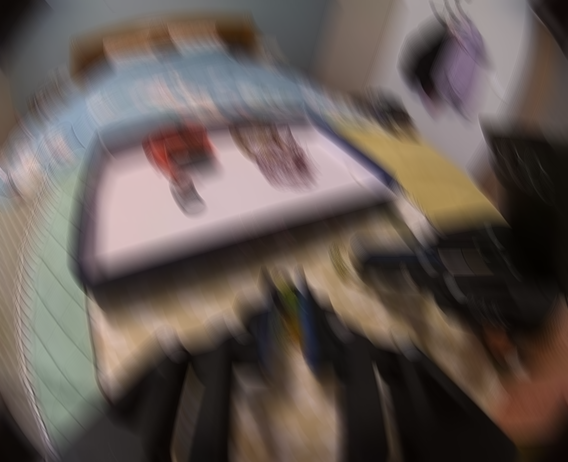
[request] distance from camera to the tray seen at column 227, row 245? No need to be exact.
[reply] Approximately 134 millimeters.
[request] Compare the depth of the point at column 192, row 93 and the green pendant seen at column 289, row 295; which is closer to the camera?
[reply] The green pendant seen at column 289, row 295.
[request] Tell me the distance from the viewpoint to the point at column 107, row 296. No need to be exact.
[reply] Approximately 103 millimeters.
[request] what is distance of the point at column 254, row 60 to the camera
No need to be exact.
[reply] Approximately 1383 millimeters.
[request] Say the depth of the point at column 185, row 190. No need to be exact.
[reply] Approximately 182 millimeters.
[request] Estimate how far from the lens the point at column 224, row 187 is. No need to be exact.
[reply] Approximately 196 millimeters.
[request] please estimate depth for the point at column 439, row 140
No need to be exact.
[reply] Approximately 1254 millimeters.
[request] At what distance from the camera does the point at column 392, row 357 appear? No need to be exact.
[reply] Approximately 63 millimeters.
